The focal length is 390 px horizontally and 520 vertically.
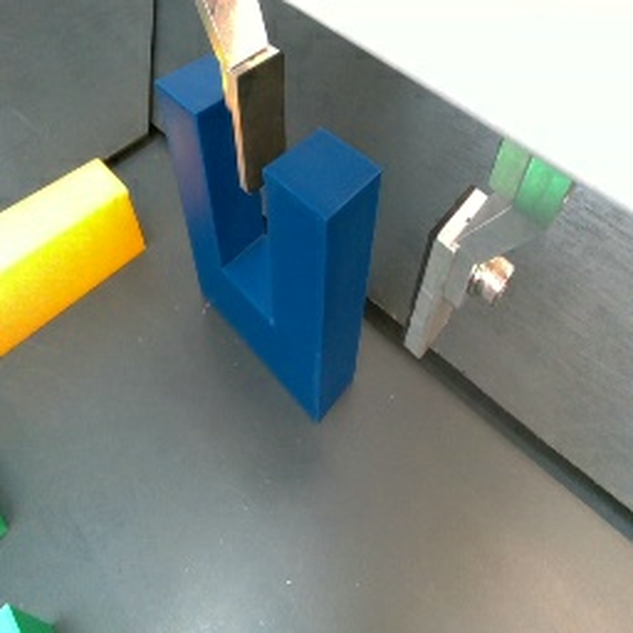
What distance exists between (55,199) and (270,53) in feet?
0.50

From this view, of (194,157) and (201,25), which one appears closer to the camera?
(194,157)

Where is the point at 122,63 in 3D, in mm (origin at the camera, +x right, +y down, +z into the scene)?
(-148, -152, 304)

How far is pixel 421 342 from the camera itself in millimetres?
128

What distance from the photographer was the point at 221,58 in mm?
147

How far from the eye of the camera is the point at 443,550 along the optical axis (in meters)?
0.17

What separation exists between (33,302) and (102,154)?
0.12 metres

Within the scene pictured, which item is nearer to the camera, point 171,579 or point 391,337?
point 171,579

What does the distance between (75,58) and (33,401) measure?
0.650ft

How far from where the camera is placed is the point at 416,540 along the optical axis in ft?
0.56

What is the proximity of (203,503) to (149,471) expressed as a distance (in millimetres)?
30

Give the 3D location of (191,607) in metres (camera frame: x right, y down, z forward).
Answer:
(-0.048, 0.088, 0.157)

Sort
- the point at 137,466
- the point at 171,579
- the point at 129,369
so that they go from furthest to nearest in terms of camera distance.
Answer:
the point at 129,369 > the point at 137,466 > the point at 171,579

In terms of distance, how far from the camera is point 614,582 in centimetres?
16.4

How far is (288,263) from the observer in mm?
150

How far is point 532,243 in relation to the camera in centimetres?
19.0

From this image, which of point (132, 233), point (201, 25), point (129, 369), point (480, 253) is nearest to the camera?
point (480, 253)

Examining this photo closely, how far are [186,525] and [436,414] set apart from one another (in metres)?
0.13

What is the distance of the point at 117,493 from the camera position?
0.18 m

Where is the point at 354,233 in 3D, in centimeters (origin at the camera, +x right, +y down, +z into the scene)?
(1.6, -2.3, 13.9)

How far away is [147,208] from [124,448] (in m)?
0.14

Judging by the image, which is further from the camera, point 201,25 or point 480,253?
point 201,25

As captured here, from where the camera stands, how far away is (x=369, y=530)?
17.3 cm
